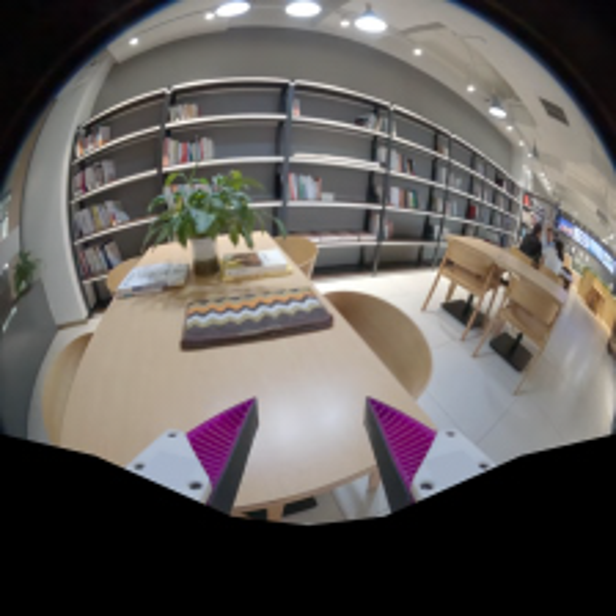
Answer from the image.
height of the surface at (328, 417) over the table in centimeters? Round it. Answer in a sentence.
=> Relative to the table, the height of the surface at (328, 417) is 0 cm.
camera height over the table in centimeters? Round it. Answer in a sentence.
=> The camera is 34 cm above the table.
